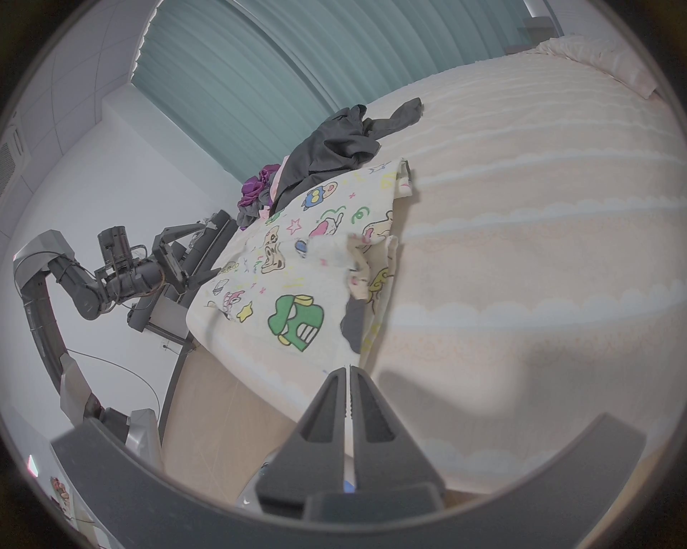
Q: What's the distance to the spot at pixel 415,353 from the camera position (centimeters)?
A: The spot at pixel 415,353 sits about 9.8 cm away.
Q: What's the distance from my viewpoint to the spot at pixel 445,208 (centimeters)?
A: Somewhere near 14.2 cm.
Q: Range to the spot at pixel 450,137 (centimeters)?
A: Maybe 19.6 cm.
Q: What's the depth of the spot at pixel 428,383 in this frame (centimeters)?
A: I'd say 8.6 cm.
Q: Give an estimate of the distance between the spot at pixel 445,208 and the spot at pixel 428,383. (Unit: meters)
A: Close to 0.136 m.
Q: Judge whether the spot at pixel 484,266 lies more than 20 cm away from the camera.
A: No.
